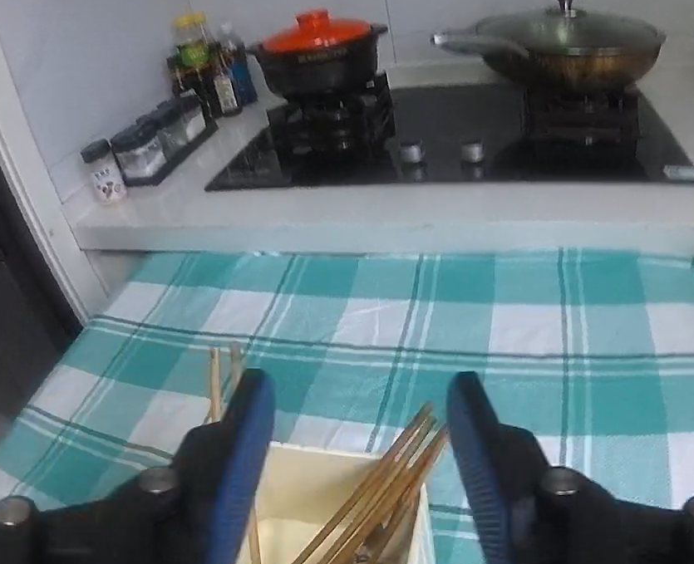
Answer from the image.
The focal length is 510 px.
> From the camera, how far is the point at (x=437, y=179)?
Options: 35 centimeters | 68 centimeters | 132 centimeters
68 centimeters
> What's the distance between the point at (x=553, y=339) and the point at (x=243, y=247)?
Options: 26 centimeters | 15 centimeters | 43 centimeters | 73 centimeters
43 centimeters
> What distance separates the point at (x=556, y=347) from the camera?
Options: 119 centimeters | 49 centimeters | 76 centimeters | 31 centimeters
49 centimeters
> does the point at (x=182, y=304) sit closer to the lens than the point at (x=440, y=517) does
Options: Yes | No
No
